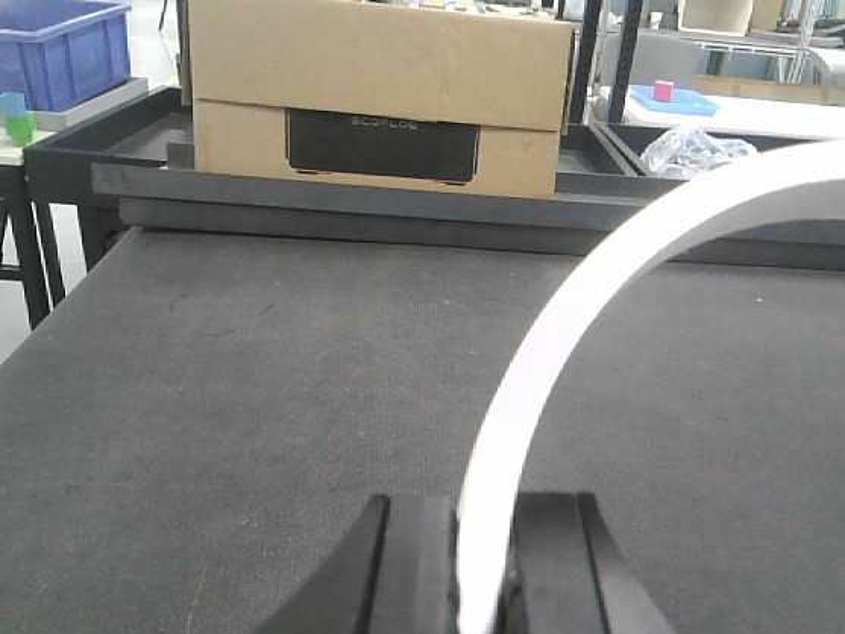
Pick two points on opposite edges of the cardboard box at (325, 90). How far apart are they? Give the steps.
Physical size ≈ 44.8 cm
Opposite edges: (192, 80), (563, 109)
Apparent size = √((563 − 192)² + (109 − 80)²) = 372 px
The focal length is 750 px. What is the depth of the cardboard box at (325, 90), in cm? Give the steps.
Distance = focal length × physical size ÷ apparent size = 750 × 44.8 ÷ 372 = 90.3 cm
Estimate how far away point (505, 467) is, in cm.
10.6
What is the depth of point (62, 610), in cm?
44.8
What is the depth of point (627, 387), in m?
0.731
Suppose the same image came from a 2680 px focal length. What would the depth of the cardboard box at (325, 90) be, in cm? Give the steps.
Distance = focal length × physical size ÷ apparent size = 2680 × 44.8 ÷ 372 = 322.8 cm
